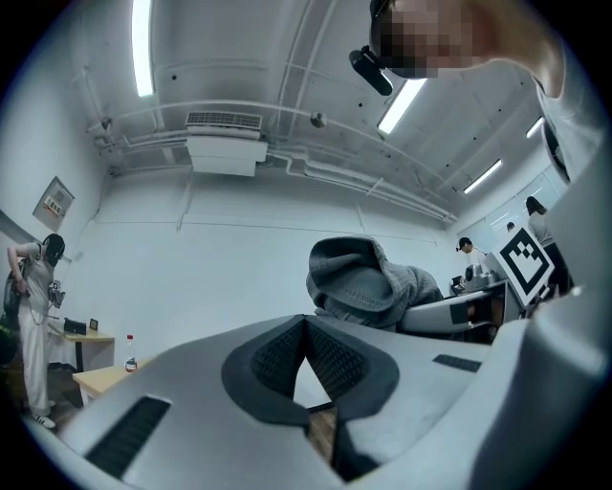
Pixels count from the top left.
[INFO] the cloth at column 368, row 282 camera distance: 5.1 inches.
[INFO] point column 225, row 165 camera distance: 64.9 inches.
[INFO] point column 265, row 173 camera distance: 89.3 inches.
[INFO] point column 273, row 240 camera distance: 69.4 inches.
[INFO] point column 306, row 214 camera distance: 83.7 inches.
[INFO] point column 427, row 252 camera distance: 111.1 inches.
